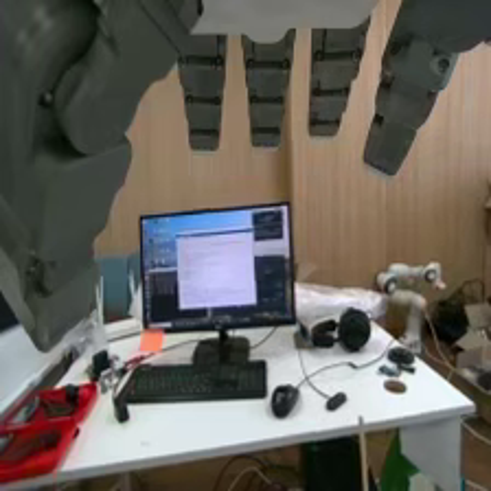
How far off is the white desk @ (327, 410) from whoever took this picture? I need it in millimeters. 771
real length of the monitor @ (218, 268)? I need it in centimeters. 53
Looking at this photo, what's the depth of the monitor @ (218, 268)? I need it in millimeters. 1055
